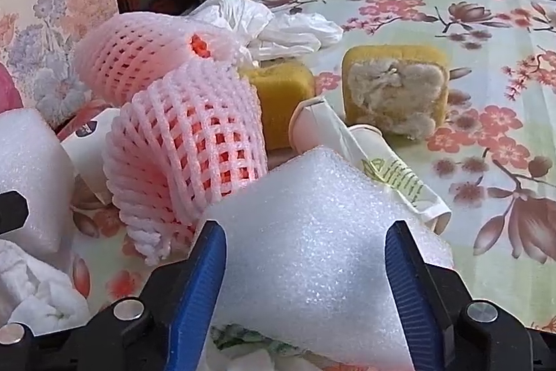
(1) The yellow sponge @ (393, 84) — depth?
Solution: 9.1in
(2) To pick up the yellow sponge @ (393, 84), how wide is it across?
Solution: 2.5in
